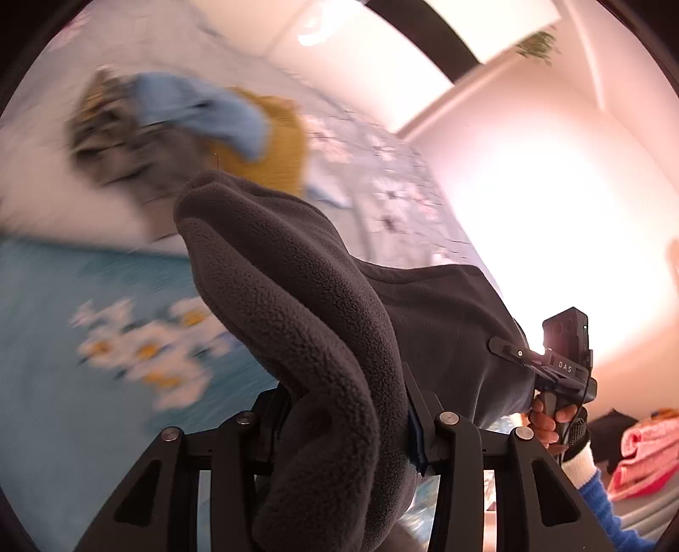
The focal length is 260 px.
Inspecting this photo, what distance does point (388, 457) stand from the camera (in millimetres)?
77

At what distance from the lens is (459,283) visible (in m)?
0.262

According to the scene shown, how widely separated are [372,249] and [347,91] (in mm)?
1210

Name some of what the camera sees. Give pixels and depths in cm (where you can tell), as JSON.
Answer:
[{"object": "bed", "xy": [55, 306]}, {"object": "dark grey fleece garment", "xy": [306, 323], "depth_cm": 7.5}]

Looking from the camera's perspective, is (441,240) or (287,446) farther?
(441,240)

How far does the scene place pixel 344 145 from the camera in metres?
0.687

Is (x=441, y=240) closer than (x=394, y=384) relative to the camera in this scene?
No

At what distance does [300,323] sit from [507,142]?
2.449 m

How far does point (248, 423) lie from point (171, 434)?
1.12 inches

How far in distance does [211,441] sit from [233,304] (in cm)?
4.7

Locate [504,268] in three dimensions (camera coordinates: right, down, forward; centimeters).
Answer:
(125.8, -21.0, 170.1)

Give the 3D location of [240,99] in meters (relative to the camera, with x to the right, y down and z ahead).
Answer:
(-0.129, -0.252, 0.245)

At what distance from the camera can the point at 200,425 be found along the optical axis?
0.228m

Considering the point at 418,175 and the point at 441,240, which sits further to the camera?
the point at 418,175

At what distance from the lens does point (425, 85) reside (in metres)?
1.093

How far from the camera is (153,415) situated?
0.199 m

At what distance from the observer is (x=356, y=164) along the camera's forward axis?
668mm

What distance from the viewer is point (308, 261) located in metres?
0.088
